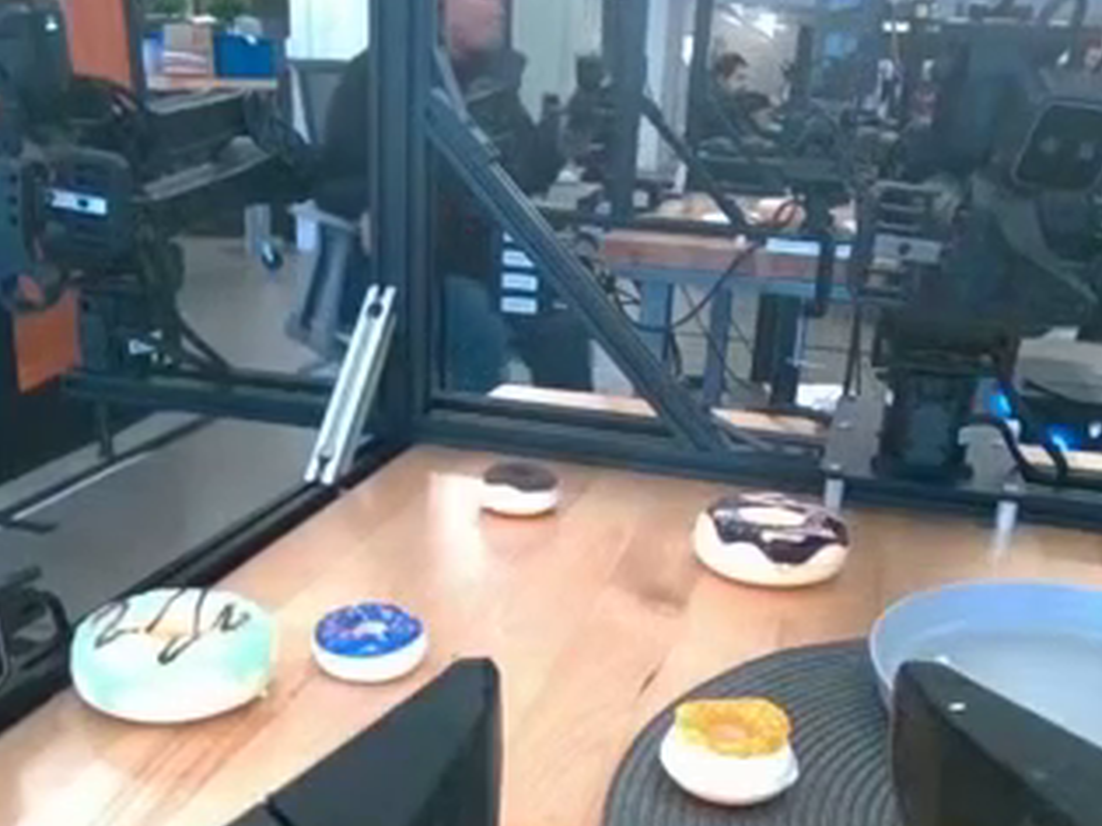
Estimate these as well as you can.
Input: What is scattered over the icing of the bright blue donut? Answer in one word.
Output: Sprinkles
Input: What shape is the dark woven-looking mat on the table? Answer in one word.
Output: Round
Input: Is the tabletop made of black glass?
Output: No, the tabletop is light brown and looks like wood.
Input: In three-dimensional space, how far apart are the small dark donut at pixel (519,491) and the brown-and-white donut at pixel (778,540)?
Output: 16.6cm
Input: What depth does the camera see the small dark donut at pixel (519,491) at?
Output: 69.0cm
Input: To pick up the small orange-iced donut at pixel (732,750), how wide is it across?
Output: 4.9cm
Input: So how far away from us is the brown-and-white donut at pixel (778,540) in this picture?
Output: 61.3cm
